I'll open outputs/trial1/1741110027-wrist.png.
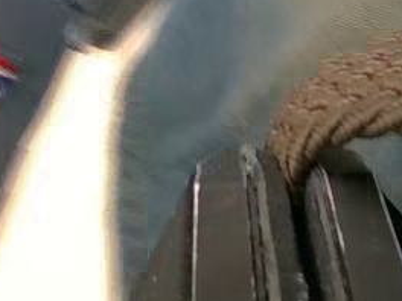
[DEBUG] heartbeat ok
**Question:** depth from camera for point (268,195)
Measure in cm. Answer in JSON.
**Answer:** {"result_cm": 7.2}

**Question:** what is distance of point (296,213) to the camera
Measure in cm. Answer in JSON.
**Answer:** {"result_cm": 7.5}

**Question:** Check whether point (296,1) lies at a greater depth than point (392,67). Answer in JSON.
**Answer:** {"result": true}

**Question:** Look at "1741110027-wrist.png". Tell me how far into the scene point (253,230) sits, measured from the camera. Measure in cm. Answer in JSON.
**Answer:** {"result_cm": 6.9}

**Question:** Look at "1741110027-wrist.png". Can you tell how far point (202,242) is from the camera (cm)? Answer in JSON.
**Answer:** {"result_cm": 6.6}

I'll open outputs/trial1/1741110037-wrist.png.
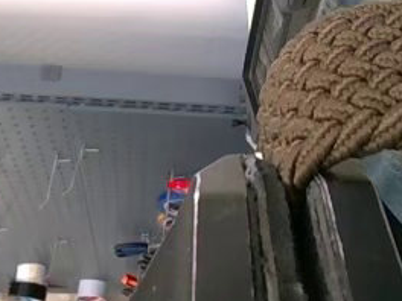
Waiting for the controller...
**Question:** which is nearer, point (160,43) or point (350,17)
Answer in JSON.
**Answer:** {"result": "point (350,17)"}

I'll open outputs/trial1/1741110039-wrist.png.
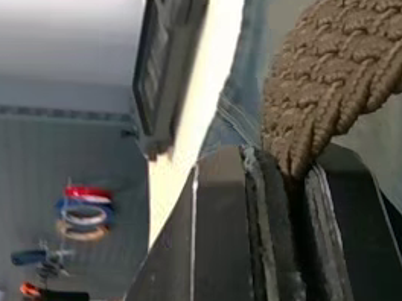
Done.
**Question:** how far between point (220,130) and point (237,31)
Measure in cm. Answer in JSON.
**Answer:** {"result_cm": 7.4}

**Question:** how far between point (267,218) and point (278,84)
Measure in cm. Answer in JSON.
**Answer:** {"result_cm": 2.2}

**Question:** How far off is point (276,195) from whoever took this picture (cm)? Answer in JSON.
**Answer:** {"result_cm": 7.3}

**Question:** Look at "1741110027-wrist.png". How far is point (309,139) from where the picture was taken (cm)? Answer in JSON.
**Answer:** {"result_cm": 7.6}

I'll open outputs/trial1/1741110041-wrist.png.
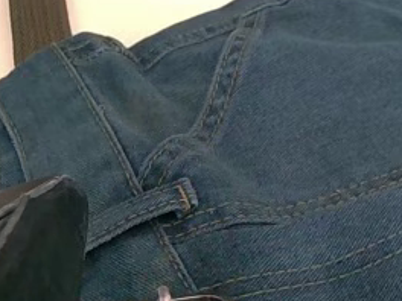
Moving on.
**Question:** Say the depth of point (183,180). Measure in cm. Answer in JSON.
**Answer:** {"result_cm": 22.3}

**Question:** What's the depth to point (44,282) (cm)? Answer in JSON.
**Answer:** {"result_cm": 7.9}

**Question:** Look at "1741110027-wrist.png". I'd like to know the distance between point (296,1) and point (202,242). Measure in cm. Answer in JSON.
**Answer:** {"result_cm": 18.9}

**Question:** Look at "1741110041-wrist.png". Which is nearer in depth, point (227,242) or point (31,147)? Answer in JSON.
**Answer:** {"result": "point (227,242)"}

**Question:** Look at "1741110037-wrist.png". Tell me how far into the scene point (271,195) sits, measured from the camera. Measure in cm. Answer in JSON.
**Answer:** {"result_cm": 7.6}

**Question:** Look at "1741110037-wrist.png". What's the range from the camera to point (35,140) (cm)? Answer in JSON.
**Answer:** {"result_cm": 103.4}

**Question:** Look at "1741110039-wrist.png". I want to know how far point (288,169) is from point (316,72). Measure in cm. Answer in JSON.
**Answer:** {"result_cm": 1.3}

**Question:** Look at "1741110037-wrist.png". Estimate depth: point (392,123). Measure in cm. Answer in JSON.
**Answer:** {"result_cm": 7.8}

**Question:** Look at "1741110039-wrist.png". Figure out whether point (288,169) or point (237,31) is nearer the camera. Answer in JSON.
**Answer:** {"result": "point (288,169)"}

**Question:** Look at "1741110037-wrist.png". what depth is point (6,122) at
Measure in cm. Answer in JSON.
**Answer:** {"result_cm": 98.8}

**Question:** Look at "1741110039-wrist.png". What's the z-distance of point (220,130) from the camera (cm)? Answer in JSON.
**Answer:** {"result_cm": 41.5}

